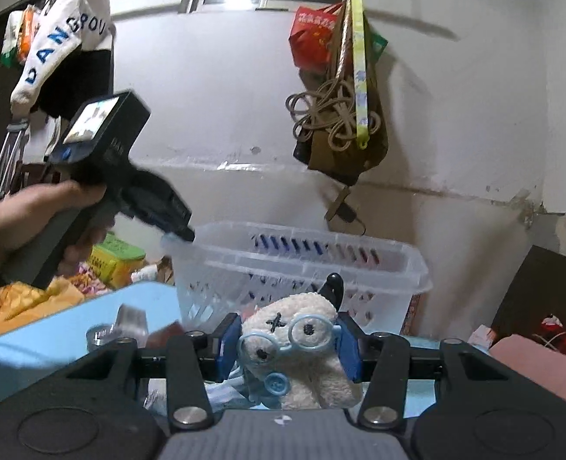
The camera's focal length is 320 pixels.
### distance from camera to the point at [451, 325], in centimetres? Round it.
112 centimetres.

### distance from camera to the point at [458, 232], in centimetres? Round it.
108 centimetres.

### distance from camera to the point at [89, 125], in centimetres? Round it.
22 centimetres.

